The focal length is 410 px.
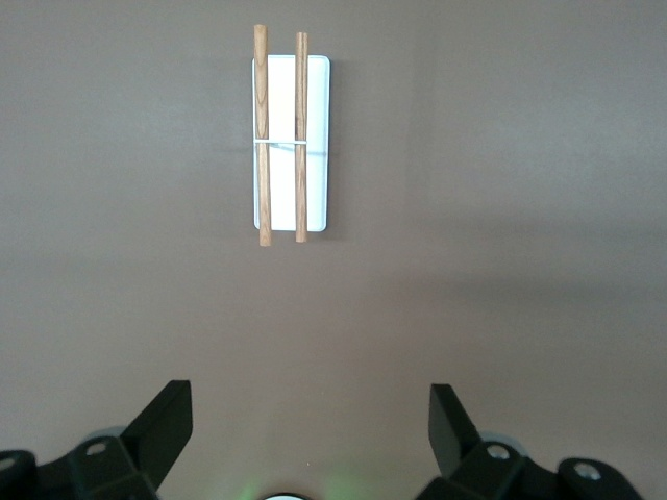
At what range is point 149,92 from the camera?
1.864ft

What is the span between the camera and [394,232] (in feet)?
1.96

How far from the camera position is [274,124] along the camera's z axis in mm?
567

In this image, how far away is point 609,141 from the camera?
56.1 cm

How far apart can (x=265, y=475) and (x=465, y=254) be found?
1.634 feet

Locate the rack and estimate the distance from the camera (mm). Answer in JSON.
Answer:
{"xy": [291, 142], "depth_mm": 484}

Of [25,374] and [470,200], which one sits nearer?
[470,200]

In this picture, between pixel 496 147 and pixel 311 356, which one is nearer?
pixel 496 147

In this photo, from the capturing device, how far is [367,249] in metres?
0.60

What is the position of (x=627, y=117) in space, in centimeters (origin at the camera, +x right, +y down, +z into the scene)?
(40.3, -19.0, 55.4)

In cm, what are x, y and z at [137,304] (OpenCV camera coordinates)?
(-31.4, 7.9, 63.2)

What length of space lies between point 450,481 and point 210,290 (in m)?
0.58

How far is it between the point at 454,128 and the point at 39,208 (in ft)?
2.06

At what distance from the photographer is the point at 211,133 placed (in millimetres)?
577

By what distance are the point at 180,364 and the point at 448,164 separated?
20.39 inches

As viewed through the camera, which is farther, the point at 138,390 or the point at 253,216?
the point at 138,390

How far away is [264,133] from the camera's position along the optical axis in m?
0.45

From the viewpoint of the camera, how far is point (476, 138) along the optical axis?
566 mm
